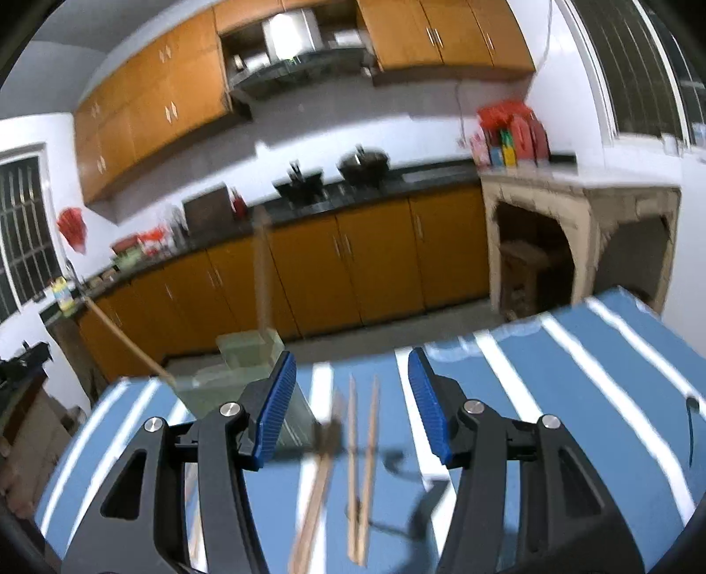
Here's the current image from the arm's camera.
viewer distance to the point at (133, 241) ... 1.69 metres
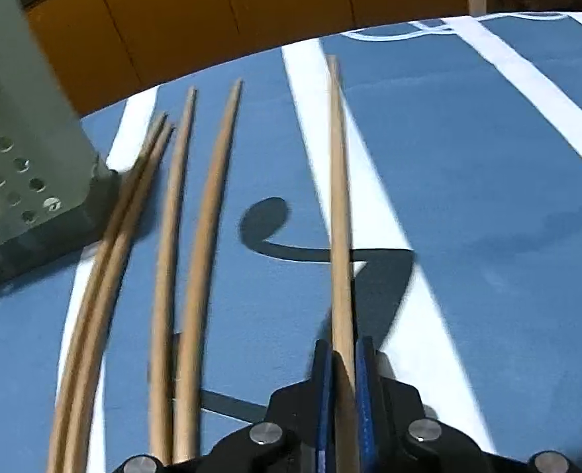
viewer distance to the point at (165, 271) ... 0.17 metres
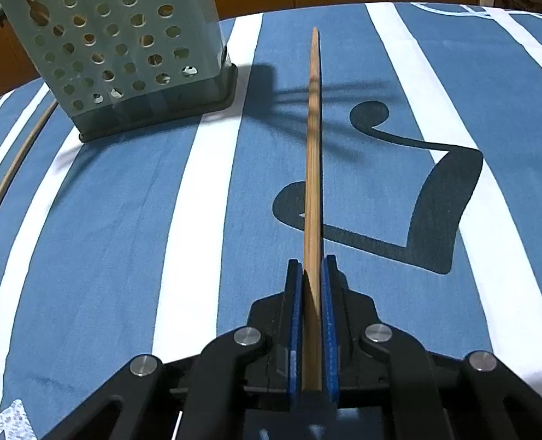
viewer distance to the point at (450, 69) ... 0.19 metres
